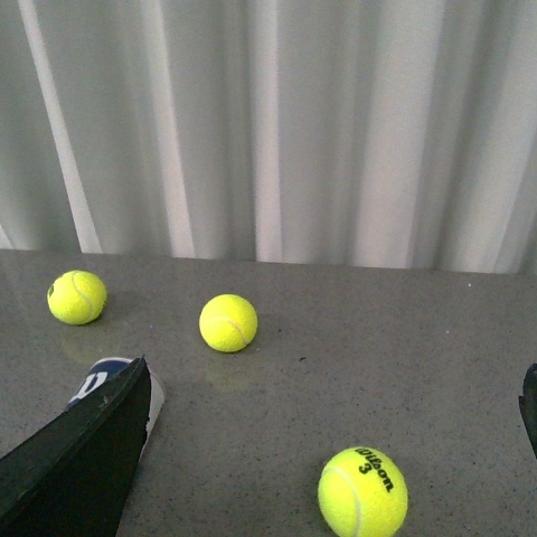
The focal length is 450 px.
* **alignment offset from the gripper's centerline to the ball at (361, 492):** Right: 4 cm, down: 23 cm
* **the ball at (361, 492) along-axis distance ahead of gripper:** 12 cm
